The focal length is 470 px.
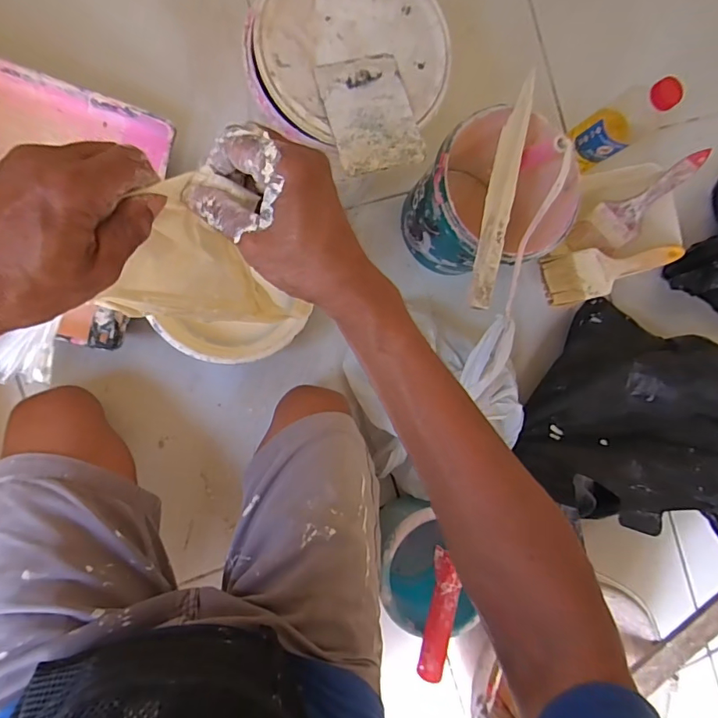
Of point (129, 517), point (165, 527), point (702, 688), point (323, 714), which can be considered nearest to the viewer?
point (323, 714)

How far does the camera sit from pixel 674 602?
2.425 ft

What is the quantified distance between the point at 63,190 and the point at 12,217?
25mm

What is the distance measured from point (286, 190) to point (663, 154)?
732 mm

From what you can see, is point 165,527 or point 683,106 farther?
point 683,106

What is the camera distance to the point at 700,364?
603 millimetres

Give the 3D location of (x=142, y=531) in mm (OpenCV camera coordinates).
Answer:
(-218, 174, 457)

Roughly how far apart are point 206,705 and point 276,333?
0.38 m

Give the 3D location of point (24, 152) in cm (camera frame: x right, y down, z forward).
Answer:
(-15.3, -9.4, 20.7)

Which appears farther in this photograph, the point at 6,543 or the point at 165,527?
the point at 165,527

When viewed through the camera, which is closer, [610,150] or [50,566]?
[50,566]

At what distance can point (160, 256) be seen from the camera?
291 mm

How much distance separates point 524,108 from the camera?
0.50m

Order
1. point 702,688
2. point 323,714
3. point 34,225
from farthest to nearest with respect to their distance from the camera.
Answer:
point 702,688 → point 323,714 → point 34,225

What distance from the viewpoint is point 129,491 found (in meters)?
0.46

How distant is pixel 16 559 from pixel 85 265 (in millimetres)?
302

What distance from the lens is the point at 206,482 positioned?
59.1 cm

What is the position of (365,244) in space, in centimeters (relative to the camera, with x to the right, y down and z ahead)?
(0.8, -15.8, 64.7)

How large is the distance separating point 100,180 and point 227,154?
0.07 meters

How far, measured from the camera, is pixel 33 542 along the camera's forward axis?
0.39 m

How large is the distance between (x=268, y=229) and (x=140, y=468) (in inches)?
17.48

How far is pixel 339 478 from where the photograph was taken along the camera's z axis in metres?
0.48

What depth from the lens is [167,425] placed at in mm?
580
